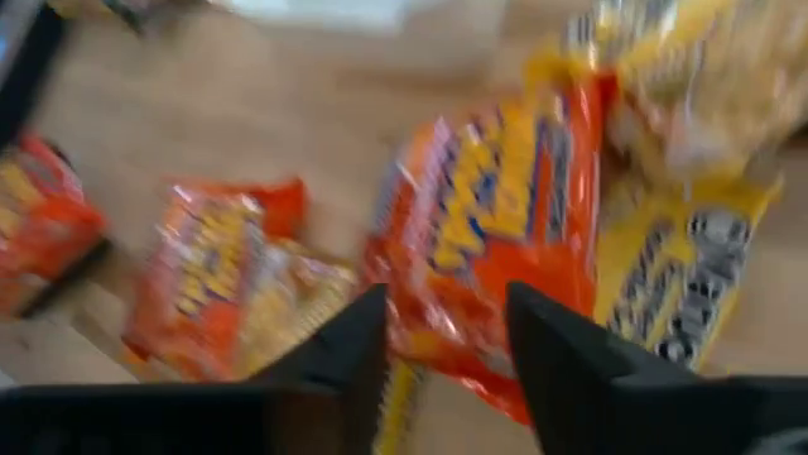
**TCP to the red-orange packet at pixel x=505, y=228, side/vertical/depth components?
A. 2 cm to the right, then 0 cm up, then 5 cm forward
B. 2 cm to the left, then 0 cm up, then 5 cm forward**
A.

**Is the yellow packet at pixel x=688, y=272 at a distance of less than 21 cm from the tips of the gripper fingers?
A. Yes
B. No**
A.

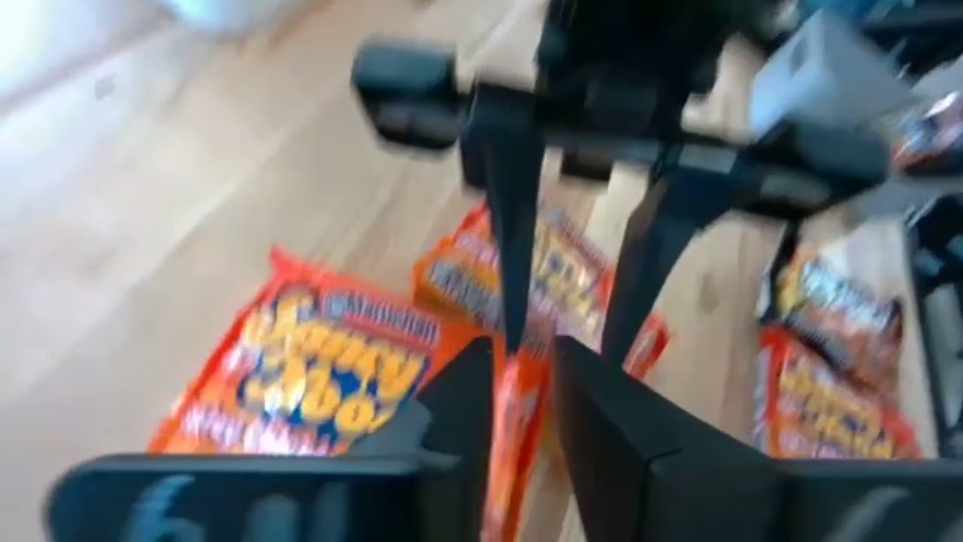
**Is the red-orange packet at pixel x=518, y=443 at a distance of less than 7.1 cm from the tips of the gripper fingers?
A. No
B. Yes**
A.

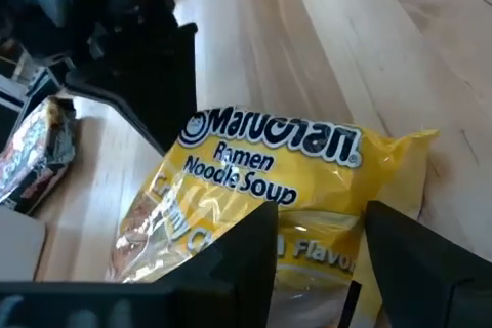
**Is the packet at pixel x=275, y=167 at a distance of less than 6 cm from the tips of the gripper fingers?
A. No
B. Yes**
B.

